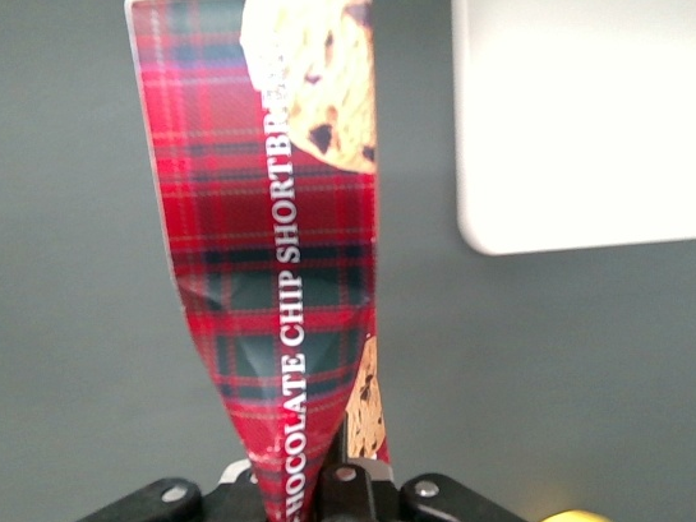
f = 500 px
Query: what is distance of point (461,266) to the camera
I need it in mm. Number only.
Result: 397
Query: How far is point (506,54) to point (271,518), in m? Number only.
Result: 0.354
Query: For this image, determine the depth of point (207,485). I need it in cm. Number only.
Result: 42.3
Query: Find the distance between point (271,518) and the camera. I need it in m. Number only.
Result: 0.096
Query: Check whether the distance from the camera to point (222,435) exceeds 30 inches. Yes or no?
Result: No.
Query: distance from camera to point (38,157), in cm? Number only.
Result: 35.5
